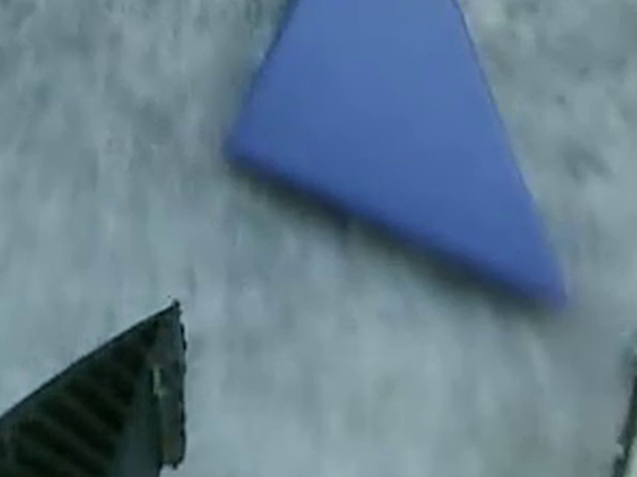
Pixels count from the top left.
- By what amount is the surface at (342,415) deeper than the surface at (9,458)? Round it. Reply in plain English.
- Just about 0.04 meters.
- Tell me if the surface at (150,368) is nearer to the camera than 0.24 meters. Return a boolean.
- true
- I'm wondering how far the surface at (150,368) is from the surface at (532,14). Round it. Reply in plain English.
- Close to 0.07 meters.
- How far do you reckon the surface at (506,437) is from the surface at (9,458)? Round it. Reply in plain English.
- roughly 0.07 meters
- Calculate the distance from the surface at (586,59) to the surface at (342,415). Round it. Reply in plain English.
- Just about 0.06 meters.
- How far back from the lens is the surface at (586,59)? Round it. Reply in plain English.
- 0.13 meters from the camera.
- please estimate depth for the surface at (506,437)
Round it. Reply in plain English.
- Its depth is about 0.13 meters.
